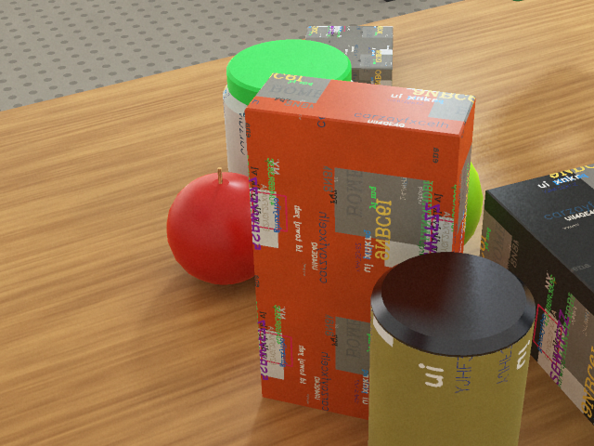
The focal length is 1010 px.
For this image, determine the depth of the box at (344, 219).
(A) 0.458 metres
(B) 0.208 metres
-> A
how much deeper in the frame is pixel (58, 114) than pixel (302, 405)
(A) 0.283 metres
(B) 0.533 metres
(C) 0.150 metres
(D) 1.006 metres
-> A
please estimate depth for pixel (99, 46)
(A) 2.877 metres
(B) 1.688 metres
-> A
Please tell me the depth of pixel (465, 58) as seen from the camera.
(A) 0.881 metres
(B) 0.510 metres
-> A
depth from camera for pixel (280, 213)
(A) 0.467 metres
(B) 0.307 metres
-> A
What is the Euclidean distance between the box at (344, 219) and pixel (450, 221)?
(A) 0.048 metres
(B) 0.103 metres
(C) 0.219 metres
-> A
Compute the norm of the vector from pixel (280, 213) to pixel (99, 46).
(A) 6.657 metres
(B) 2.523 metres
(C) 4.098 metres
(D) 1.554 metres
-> B
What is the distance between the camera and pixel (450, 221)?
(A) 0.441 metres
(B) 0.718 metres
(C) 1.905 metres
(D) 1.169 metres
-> A
